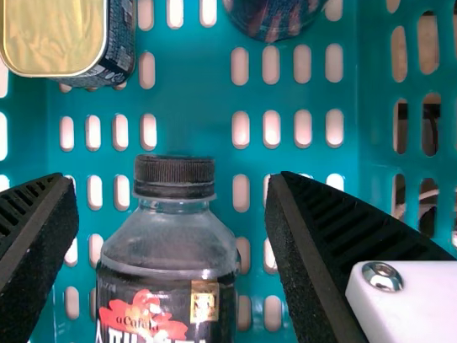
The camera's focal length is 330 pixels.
**Rotating the picture 90 degrees counterclockwise, which would sit farther right, the black cap near (162, 176) or the bottle near (166, 269)?**
The bottle

**If the screen darkens row by row starting at the top, which of the bottle near (166, 269) or the black cap near (162, 176) goes dark first?**
The black cap

